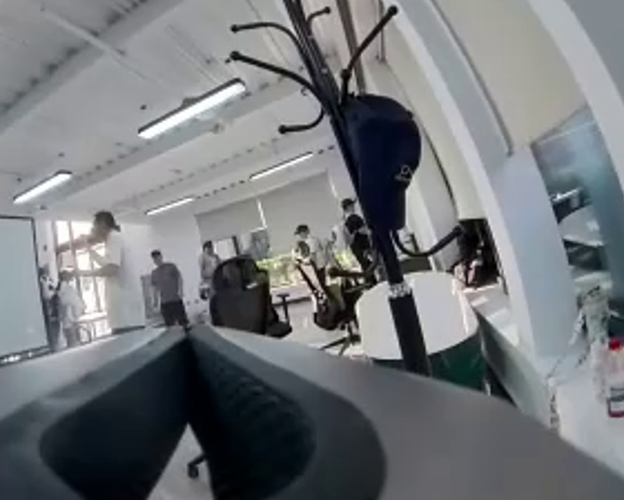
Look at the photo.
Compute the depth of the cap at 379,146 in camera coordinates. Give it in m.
0.63 m
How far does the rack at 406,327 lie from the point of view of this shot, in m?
0.71 m
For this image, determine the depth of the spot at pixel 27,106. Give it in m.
1.96 m
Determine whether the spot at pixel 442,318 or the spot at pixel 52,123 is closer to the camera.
the spot at pixel 442,318
